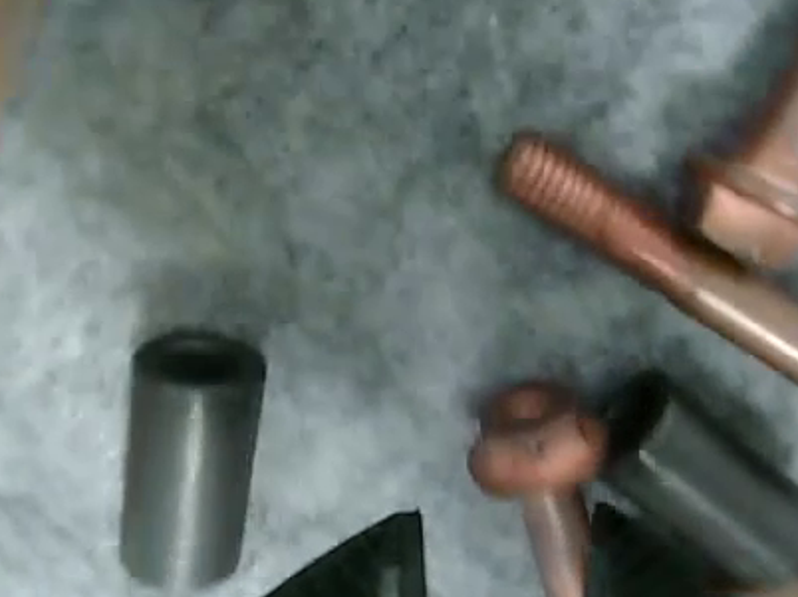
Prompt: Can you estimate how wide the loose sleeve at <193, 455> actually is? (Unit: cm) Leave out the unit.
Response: 1.7

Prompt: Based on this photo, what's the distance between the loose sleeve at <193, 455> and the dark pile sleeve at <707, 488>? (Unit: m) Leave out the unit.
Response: 0.072

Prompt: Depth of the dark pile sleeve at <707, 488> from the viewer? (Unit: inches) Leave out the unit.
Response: 5.0

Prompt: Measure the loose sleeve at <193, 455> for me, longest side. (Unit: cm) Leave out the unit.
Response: 3.7

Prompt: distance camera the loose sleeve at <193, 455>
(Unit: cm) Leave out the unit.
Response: 12.2

